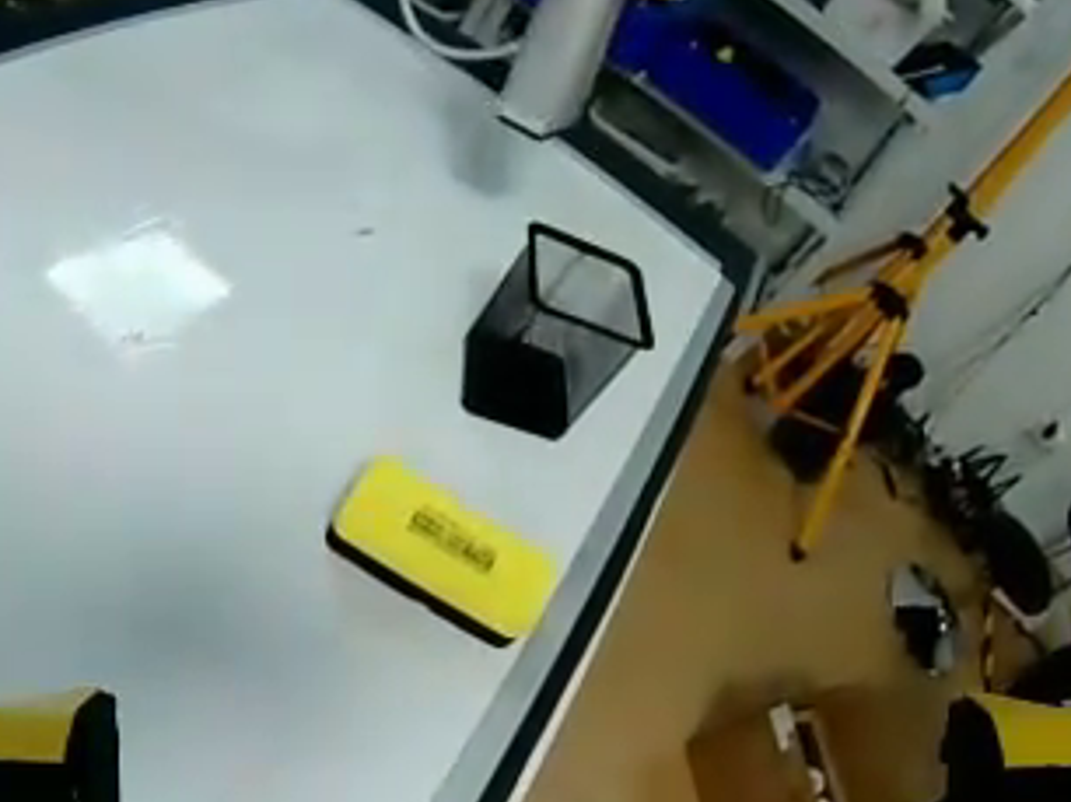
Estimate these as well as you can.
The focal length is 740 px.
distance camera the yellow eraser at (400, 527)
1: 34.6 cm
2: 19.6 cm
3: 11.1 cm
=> 1
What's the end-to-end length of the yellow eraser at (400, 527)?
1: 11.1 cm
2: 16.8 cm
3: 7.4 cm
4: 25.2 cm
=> 1
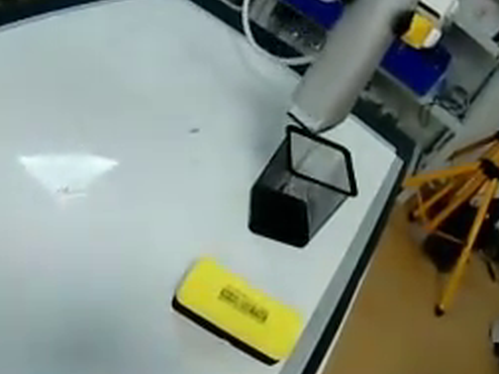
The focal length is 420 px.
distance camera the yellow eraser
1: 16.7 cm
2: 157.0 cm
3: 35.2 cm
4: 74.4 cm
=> 3
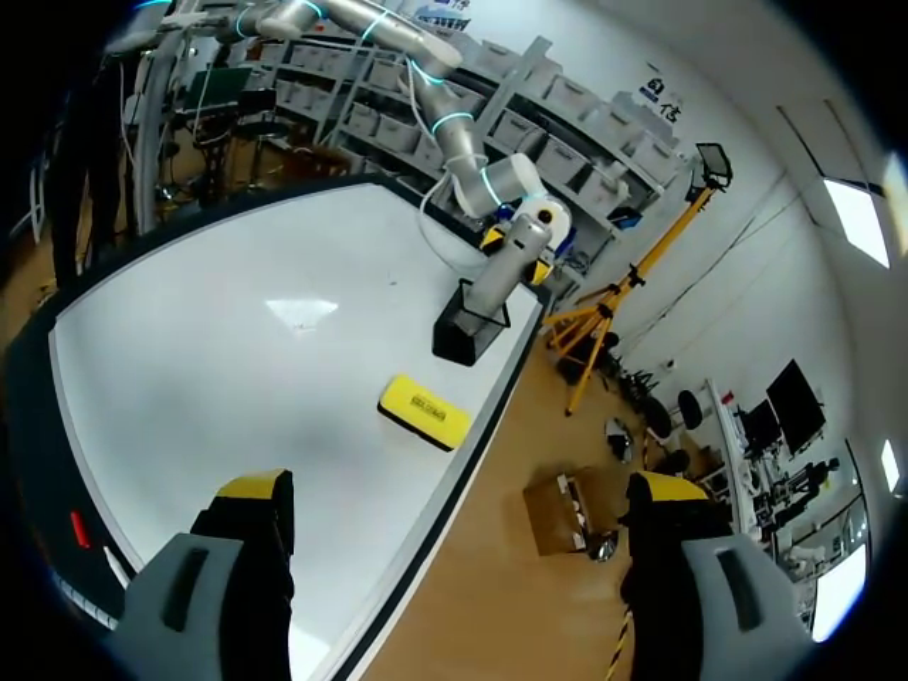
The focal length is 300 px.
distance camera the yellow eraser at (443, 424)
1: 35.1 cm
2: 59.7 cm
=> 1
